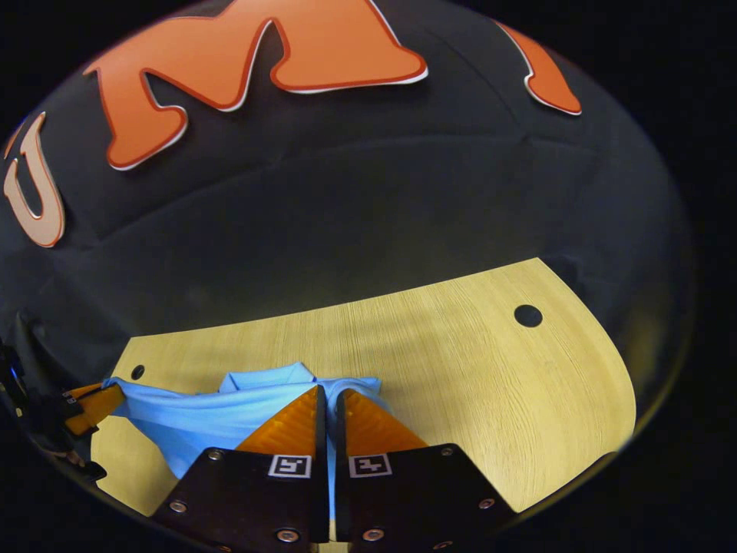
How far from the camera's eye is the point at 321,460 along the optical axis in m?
0.066

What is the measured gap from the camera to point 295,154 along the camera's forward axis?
20.8 centimetres

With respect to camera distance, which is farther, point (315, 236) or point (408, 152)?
point (315, 236)

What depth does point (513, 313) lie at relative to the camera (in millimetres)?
355

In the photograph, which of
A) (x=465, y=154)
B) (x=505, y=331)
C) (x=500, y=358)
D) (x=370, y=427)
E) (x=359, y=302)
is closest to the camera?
(x=370, y=427)

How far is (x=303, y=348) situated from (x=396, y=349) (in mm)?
149

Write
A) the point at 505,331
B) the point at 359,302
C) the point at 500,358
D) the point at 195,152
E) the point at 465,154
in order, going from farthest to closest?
the point at 359,302, the point at 505,331, the point at 500,358, the point at 465,154, the point at 195,152

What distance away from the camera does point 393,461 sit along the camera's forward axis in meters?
0.061

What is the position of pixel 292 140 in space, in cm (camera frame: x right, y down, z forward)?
(-6.6, -15.0, 19.5)

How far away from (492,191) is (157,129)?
0.401 metres

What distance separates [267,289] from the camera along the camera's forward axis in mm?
365

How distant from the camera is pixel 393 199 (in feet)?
0.903

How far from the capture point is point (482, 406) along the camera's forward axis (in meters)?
0.243

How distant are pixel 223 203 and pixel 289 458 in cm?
27.3

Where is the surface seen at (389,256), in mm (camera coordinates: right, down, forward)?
(31, -33, 357)

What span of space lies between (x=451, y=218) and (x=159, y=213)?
1.234ft

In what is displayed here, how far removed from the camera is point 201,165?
18.4 cm

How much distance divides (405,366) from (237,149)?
14.15 inches

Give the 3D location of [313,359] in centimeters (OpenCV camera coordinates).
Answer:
(-8.1, 14.5, 35.2)

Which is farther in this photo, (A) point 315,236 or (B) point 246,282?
(B) point 246,282

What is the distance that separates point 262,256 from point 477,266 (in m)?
0.363

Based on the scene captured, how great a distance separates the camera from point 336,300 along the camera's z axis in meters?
0.427

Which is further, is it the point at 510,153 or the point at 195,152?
the point at 510,153
